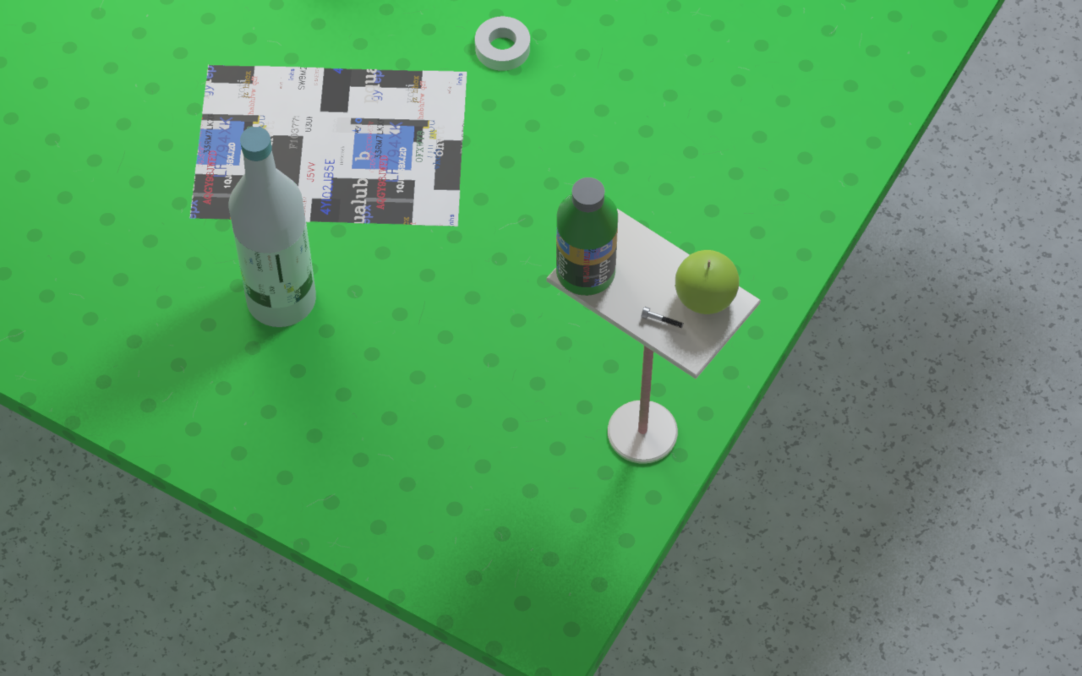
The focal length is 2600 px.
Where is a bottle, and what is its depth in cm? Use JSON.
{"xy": [587, 239], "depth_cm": 239.9}
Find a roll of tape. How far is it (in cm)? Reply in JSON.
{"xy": [502, 56], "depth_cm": 296.5}
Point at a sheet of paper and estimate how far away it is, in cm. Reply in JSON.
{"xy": [338, 140], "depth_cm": 292.8}
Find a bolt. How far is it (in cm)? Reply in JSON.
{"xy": [660, 318], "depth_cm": 246.1}
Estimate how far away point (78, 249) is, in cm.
285.5
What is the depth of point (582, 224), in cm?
239.2
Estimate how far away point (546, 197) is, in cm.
289.1
